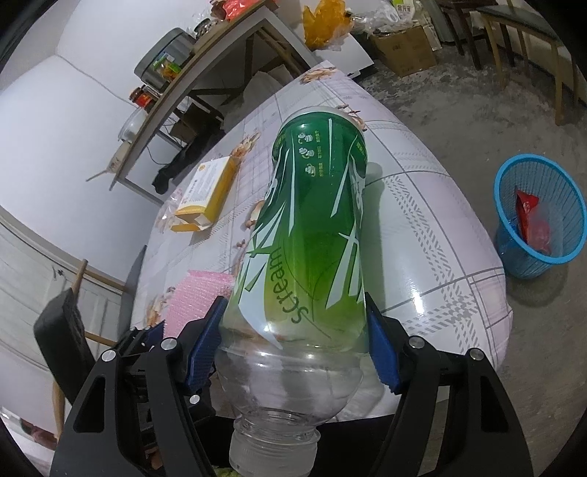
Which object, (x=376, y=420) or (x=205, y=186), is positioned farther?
(x=205, y=186)

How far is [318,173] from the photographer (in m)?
0.108

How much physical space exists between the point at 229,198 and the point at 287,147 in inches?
8.88

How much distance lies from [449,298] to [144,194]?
4.523ft

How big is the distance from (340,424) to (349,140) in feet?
0.556

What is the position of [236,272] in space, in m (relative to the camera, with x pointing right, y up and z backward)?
(-0.056, -0.031, -0.230)

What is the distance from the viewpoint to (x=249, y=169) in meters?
0.329

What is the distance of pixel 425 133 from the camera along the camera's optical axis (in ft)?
2.320

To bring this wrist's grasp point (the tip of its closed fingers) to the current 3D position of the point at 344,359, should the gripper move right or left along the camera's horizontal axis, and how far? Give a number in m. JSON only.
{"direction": "right", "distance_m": 0.021}

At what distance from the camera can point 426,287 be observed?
0.358 feet

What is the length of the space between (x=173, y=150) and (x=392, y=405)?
1.858 m

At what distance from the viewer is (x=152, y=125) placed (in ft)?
2.402

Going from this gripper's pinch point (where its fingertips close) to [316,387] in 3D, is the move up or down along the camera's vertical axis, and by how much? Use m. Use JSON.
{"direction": "down", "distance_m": 0.020}

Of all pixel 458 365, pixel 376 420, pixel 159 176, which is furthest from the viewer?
pixel 159 176

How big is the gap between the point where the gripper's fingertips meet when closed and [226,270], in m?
0.137

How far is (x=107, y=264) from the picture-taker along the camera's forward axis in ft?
3.888

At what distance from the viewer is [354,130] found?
0.125m

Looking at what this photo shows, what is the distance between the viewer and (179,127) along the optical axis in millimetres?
1427

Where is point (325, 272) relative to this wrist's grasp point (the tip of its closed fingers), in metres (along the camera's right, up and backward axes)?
(0.013, 0.024, 0.039)

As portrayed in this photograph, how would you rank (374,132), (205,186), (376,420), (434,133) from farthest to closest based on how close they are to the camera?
(434,133), (205,186), (374,132), (376,420)

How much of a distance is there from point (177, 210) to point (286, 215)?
285mm

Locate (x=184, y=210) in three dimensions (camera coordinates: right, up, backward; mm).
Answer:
(-160, 48, -312)

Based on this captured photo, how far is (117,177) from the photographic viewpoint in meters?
0.909

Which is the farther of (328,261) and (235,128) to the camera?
(235,128)

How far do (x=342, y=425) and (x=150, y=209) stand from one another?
1937 mm

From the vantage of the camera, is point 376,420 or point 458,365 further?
point 376,420

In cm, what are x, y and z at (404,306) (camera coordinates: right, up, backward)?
(6.5, -3.6, -11.3)
